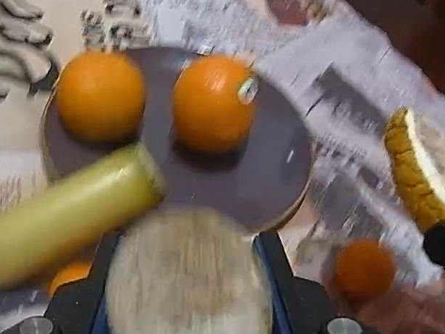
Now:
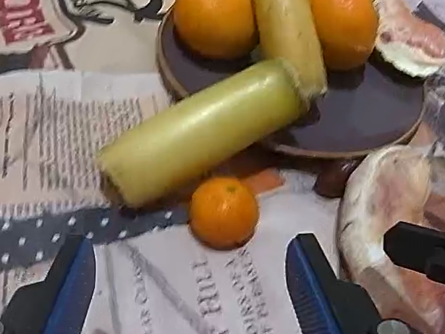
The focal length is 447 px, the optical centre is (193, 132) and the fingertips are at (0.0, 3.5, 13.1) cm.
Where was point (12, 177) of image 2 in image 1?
out of view
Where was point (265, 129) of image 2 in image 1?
[121, 217]
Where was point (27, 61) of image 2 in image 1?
out of view
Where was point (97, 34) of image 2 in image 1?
out of view
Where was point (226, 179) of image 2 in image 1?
[80, 265]
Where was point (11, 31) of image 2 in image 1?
out of view
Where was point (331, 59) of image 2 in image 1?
[195, 145]
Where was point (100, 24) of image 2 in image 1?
out of view
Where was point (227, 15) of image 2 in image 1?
[105, 98]
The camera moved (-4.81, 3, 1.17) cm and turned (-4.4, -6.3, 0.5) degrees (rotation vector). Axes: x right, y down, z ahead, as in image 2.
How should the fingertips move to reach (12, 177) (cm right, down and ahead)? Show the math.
In image 1: out of view, so can't triangulate
Depth ≈ 21.7 cm
Right of the camera ≈ -9.3 cm
Down from the camera ≈ 2.4 cm
From the fingertips = (right, down, depth) - fingertips = (-9.3, 2.4, 21.7) - (0.0, 3.5, 13.1) = (-9.3, -1.1, 8.6) cm
Between the fingers? no
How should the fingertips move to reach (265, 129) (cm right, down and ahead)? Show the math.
In image 1: (121, 217)
Lens distortion: small
With the camera's turn undone = (121, 217) rotated by (4.4, 6.3, -0.5) degrees = (172, 181)
Parallax in x = 172 - 265 = -93 px
Pixels from centre = 172 - 193 = -21 px
Depth = (focal length · move right - pixels from centre · move ahead) / parallax = (447 · (-4.81) - (-21) · 1.17) / (-93) = (-2150.07 - (-24.57)) / (-93) = -2125.5 / (-93) = 22.9 cm
Right of the camera = (x - centre x) · depth / focal length = (265 - 193) · 22.9 / 447 = 3.7 cm
Down from the camera = (y - centre y) · depth / focal length = (129 - 132) · 22.9 / 447 = -0.2 cm
From the fingertips = (right, down, depth) - fingertips = (3.7, -0.2, 22.9) - (0.0, 3.5, 13.1) = (3.7, -3.7, 9.8) cm
Between the fingers? no
